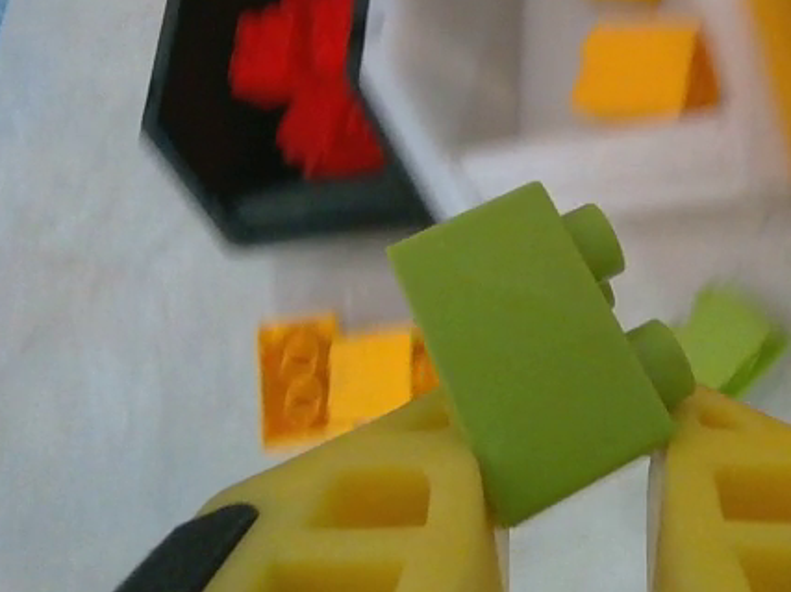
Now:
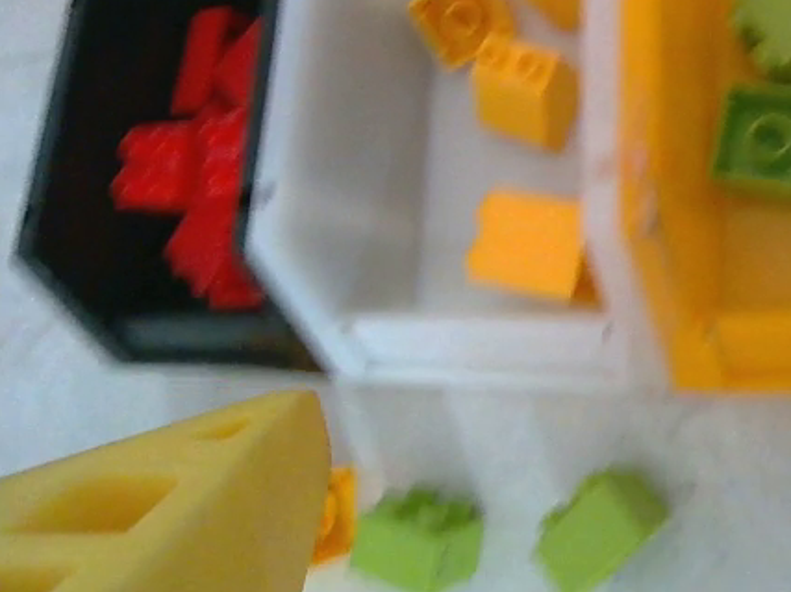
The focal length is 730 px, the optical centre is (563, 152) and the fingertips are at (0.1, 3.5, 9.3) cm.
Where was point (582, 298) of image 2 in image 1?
[694, 106]
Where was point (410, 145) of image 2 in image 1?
[507, 16]
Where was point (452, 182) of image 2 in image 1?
[549, 52]
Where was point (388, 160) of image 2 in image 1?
[487, 23]
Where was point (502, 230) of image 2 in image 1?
[606, 62]
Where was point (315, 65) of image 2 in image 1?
out of view
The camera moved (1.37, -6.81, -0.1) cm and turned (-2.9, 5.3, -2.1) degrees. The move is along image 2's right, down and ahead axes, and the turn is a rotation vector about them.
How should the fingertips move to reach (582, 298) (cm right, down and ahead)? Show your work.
Same point in image 1: (694, 106)
Lens distortion: small
Without the rotation = (694, 106) rotated by (2.9, -5.3, 2.1) degrees = (628, 73)
Parallax in y = 73 - 298 = -225 px
Pixels from centre = 73 - 152 = -79 px
Depth = (focal length * move down - pixels from centre * move ahead) / parallax = (730 * (-6.81) - (-79) * (-0.1)) / (-225) = (-4971.3 - 7.9) / (-225) = -4979.2 / (-225) = 22.1 cm
Right of the camera = (x - centre x) * depth / focal length = (582 - 563) * 22.1 / 730 = 0.6 cm
Down from the camera = (y - centre y) * depth / focal length = (298 - 152) * 22.1 / 730 = 4.4 cm
From the fingertips = (right, down, depth) - fingertips = (0.6, 4.4, 22.1) - (0.1, 3.5, 9.3) = (0.5, 0.9, 12.8) cm
Between the fingers? no
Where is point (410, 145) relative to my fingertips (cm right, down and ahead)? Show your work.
Same point in image 1: (507, 16)
Lens distortion: small
Without the rotation = (507, 16) rotated by (2.9, -5.3, 2.1) degrees = (443, -28)
Parallax in y = -28 - 145 = -173 px
Pixels from centre = -28 - 152 = -180 px
Depth = (focal length * move down - pixels from centre * move ahead) / parallax = (730 * (-6.81) - (-180) * (-0.1)) / (-173) = (-4971.3 - 18) / (-173) = -4989.3 / (-173) = 28.8 cm
Right of the camera = (x - centre x) * depth / focal length = (410 - 563) * 28.8 / 730 = -6.0 cm
Down from the camera = (y - centre y) * depth / focal length = (145 - 152) * 28.8 / 730 = -0.3 cm
From the fingertips = (right, down, depth) - fingertips = (-6.0, -0.3, 28.8) - (0.1, 3.5, 9.3) = (-6.1, -3.8, 19.5) cm
Between the fingers? no
